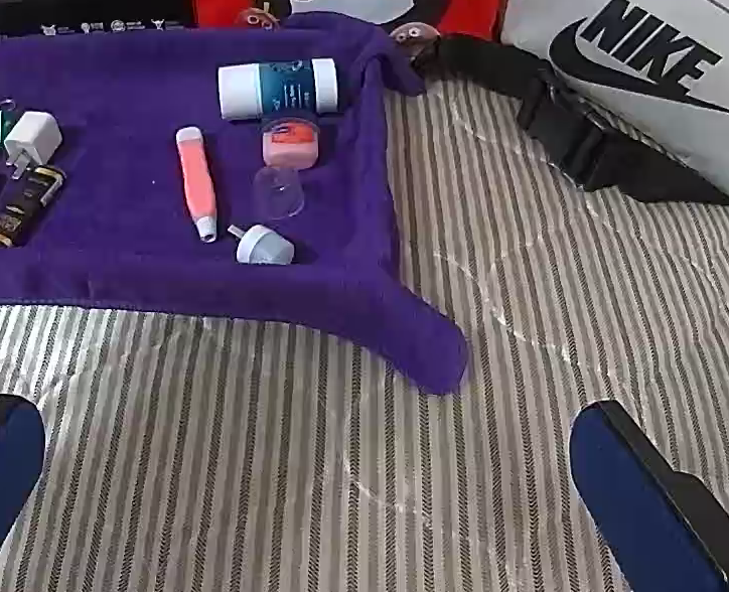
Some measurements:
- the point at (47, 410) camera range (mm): 274
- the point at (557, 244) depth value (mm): 350
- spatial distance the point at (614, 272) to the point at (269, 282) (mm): 197
